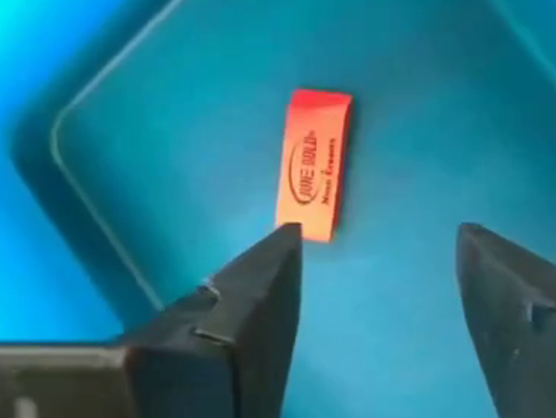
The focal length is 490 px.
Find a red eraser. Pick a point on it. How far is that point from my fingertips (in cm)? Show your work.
Where the fingertips would meet: at (389, 248), depth ~ 11.0 cm
Red eraser: at (315, 165), depth ~ 16.4 cm
Forward = object depth - fingertip depth = 16.4 - 11.0 = 5.4 cm
Right of the fingertips ~ -2.0 cm
Down from the fingertips ~ -1.8 cm
Total distance = sqrt(forward**2 + right**2 + down**2) = sqrt(5.4**2 + (-2.0)**2 + (-1.8)**2) = 6.0 cm
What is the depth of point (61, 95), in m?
0.19
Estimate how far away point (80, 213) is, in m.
0.20
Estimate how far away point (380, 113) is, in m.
0.16
